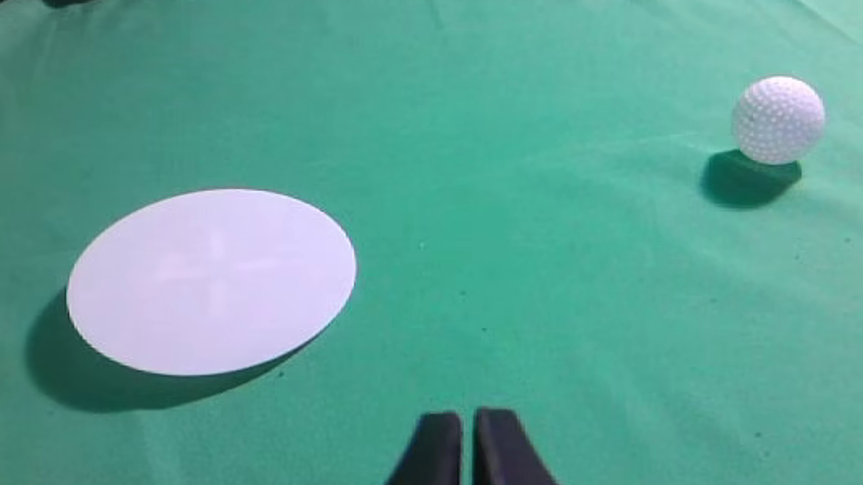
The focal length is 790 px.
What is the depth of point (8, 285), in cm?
36.2
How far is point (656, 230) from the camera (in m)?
0.349
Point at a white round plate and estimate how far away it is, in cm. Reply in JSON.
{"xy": [210, 282], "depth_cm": 34.0}
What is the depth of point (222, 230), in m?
0.365
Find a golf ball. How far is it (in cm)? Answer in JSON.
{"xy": [778, 120], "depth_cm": 35.2}
